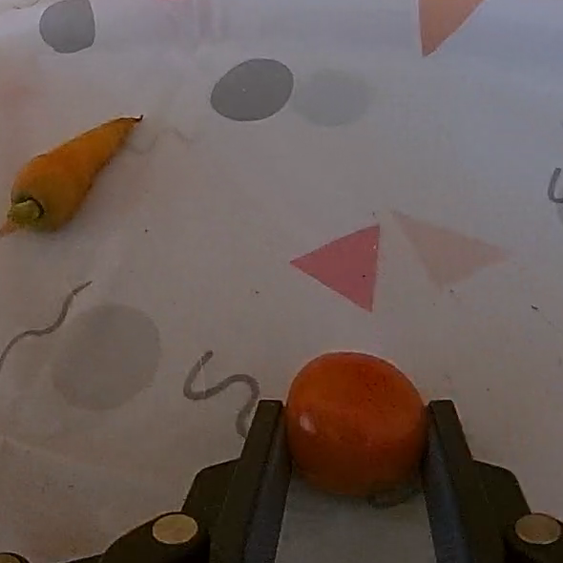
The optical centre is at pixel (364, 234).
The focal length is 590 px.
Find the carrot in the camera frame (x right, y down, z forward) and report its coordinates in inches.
(-3.4, -1.0, 6.5)

